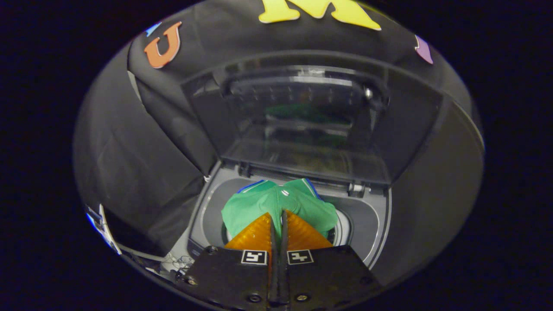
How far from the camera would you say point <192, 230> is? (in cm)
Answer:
Somewhere near 20.5 cm.
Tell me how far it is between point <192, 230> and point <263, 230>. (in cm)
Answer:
approx 23.0 cm
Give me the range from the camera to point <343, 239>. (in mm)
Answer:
196 mm from the camera.
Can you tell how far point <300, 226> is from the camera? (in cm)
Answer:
10.2 cm from the camera.
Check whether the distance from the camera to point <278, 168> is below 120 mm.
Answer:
nope
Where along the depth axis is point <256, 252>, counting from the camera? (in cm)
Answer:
I'd estimate 6.0 cm.
